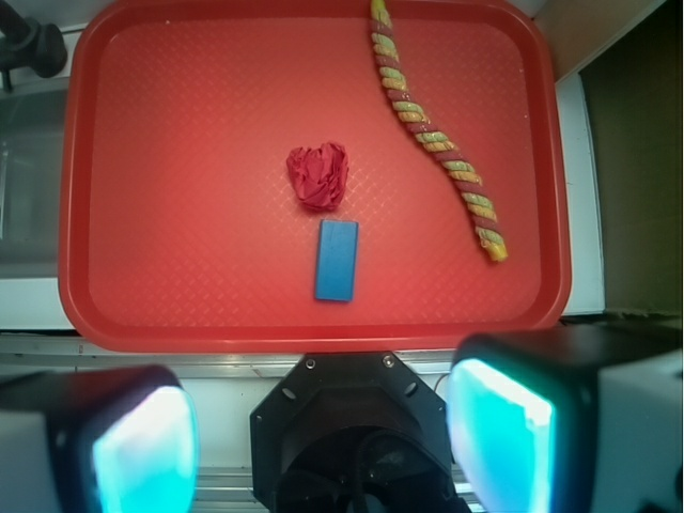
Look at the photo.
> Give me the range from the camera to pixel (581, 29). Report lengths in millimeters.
257 mm
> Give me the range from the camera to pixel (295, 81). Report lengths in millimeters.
301 mm
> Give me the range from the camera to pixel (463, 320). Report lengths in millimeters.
291 mm
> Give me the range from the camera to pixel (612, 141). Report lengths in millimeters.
283 mm
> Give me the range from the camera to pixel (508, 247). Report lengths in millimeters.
295 mm
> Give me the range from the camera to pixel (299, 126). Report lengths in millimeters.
299 mm
